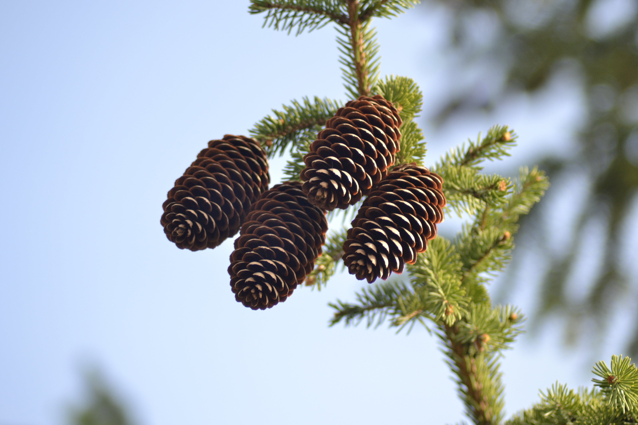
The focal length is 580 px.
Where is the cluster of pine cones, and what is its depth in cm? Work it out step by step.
Pixel: (307, 202)
Edge pixels: (164, 229), (441, 181)
Size in the image = sqrt((441 - 164)^2 + (229 - 181)^2) = 281 px
Physical size ≈ 20.0 cm
Distance from the camera = focal length * physical size / size in the image = 580 * 20.0 / 281 = 41.3 cm
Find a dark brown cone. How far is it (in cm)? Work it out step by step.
Pixel: (275, 246)
Edge pixels: (247, 306), (300, 183)
Size in the image = sqrt((300 - 247)^2 + (306 - 183)^2) = 134 px
Physical size ≈ 9.5 cm
Distance from the camera = focal length * physical size / size in the image = 580 * 9.5 / 134 = 41.1 cm
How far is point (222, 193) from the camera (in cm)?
44.0
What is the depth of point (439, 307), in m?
0.44
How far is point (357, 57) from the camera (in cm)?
51.1
